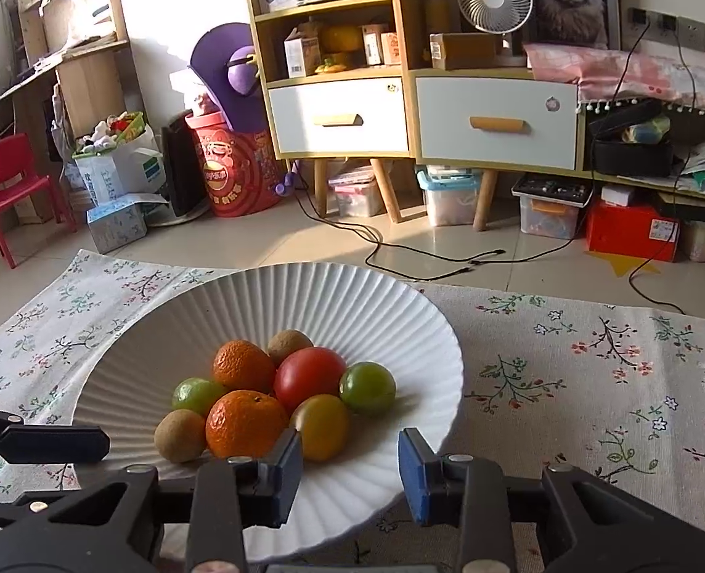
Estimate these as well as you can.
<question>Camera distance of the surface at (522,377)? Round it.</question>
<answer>That's 0.24 meters.</answer>
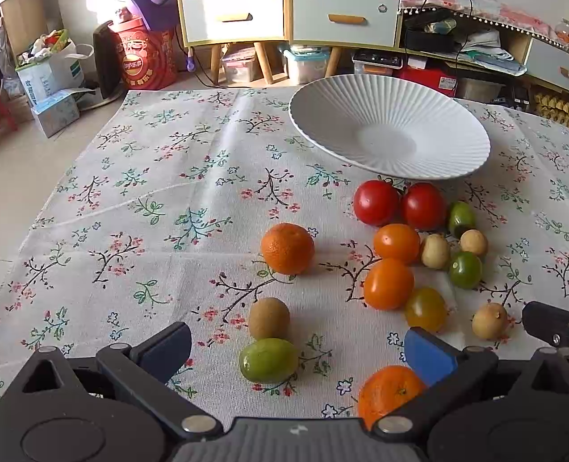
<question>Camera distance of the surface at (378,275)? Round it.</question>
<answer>That's 0.21 meters.</answer>
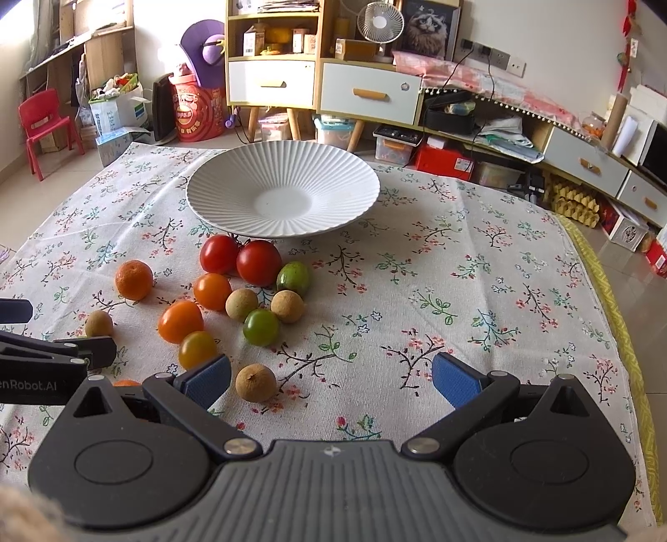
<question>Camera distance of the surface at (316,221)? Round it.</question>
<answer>That's 0.29 meters.</answer>
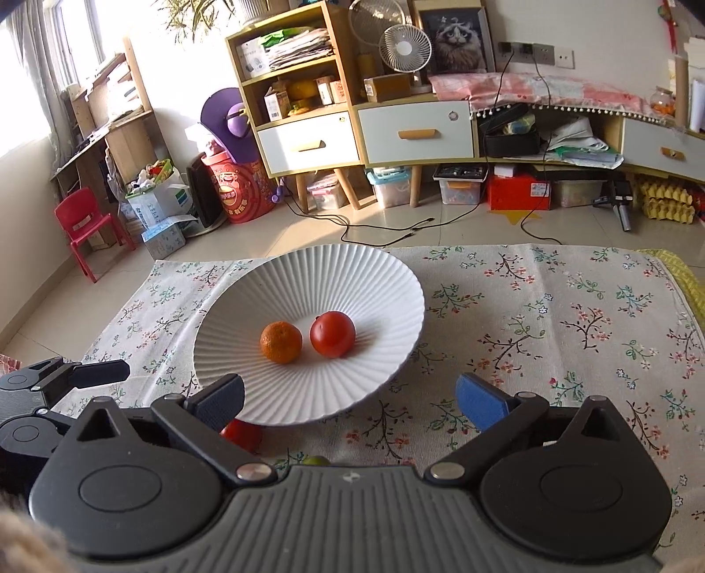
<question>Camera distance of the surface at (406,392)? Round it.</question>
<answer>That's 0.24 meters.</answer>
